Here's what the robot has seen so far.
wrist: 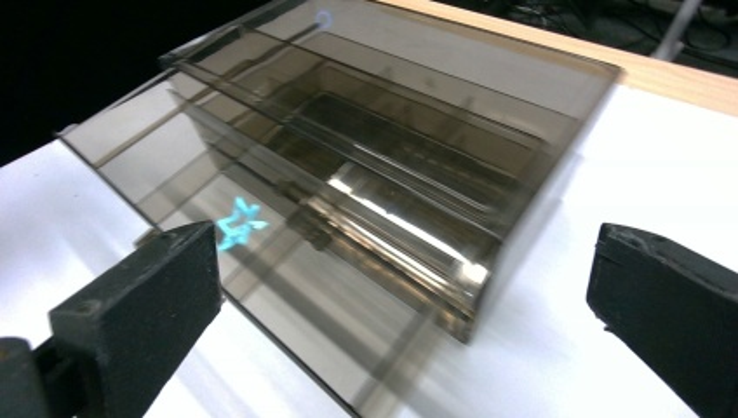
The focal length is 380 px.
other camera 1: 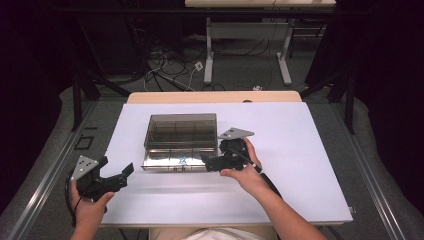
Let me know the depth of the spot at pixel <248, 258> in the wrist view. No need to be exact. about 26 cm
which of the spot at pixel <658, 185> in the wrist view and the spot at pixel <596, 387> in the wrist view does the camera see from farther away the spot at pixel <658, 185> in the wrist view
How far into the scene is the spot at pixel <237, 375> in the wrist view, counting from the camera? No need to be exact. about 21 cm
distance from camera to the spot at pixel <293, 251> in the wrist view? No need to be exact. about 26 cm
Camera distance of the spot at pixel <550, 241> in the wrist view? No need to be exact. about 24 cm
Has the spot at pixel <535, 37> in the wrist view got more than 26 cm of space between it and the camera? yes
